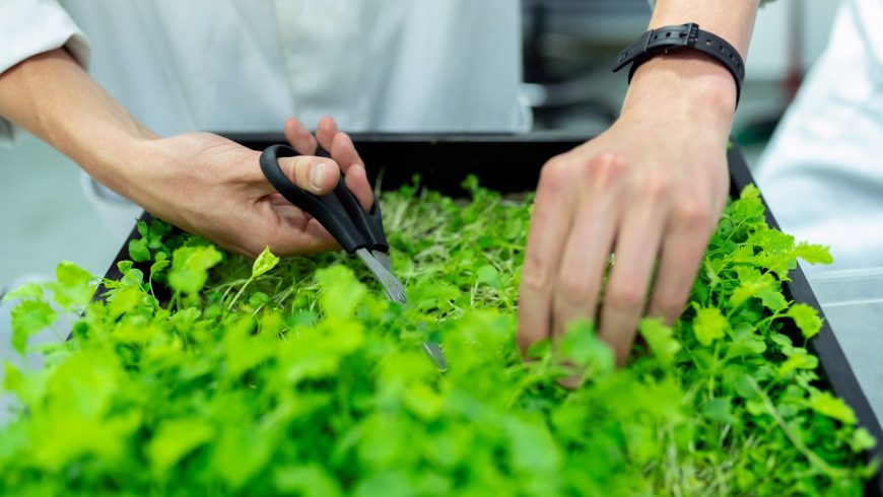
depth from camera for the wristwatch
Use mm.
563
